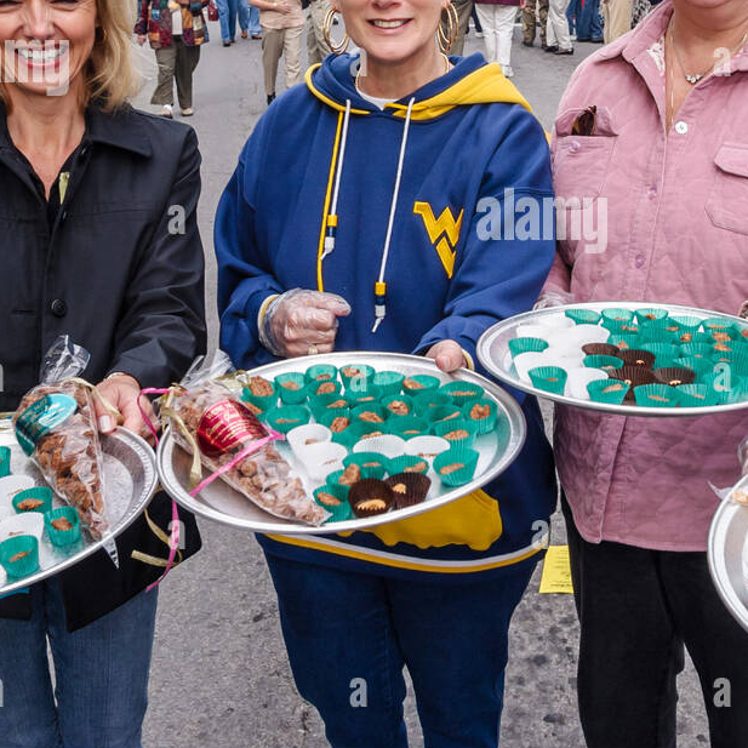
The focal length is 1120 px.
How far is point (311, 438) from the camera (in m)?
2.240
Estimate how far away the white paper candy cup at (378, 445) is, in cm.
219.7
